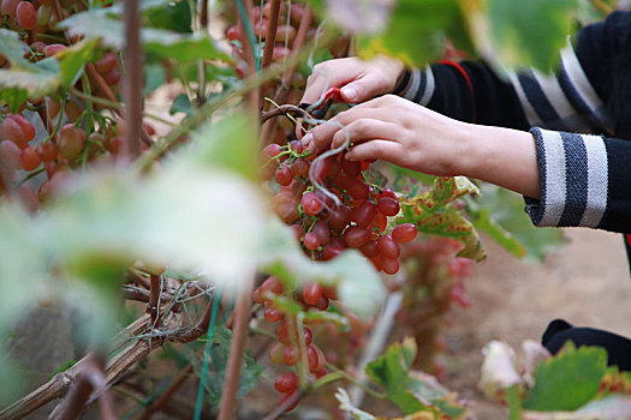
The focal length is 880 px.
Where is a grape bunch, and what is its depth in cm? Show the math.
Location: (331, 216)
Edge pixels: (262, 151), (399, 252)
Size in the image = √((399 − 262)² + (252 − 151)²) = 170 px
Real size ≈ 13.2 cm
Distance from the camera = focal length × real size / size in the image = 880 × 13.2 / 170 = 68.3 cm
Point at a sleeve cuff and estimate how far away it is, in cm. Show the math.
Location: (569, 179)
Edge pixels: (569, 226), (570, 133)
Size in the image = √((570 − 569)² + (226 − 133)²) = 93 px
Real size ≈ 8.3 cm
Distance from the camera = focal length × real size / size in the image = 880 × 8.3 / 93 = 78.5 cm
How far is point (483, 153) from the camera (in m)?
0.761
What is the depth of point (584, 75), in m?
1.106
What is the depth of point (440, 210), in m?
0.871
